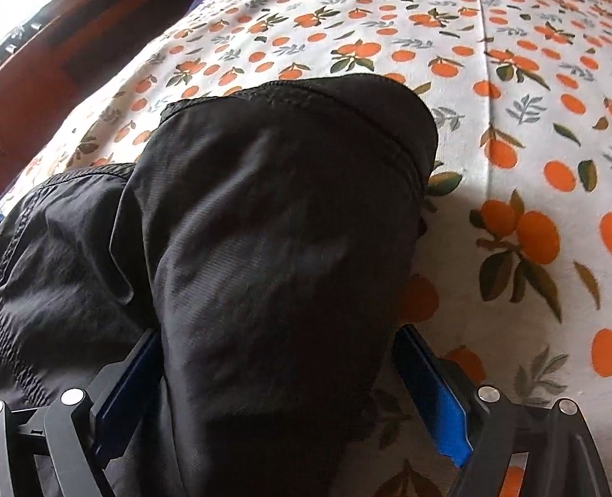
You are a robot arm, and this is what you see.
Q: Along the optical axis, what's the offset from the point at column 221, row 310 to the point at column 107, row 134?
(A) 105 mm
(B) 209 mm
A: B
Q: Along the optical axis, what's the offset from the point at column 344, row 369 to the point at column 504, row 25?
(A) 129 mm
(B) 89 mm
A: A
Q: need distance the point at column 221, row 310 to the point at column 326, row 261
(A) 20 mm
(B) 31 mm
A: B
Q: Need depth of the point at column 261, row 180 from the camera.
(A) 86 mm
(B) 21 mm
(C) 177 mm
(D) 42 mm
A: A
